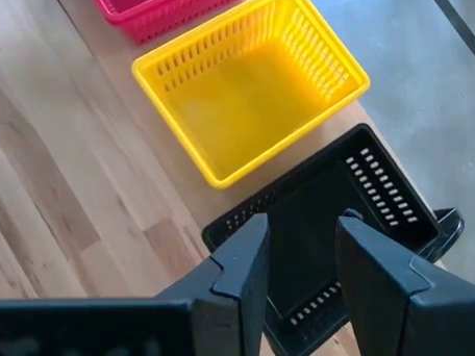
Along the tool's pointing axis, how far past the tip is the black basket at 308,223? Round it.
Answer: 28 cm from the fingertips.
do i go right to grab the black basket at 308,223?
Answer: Yes
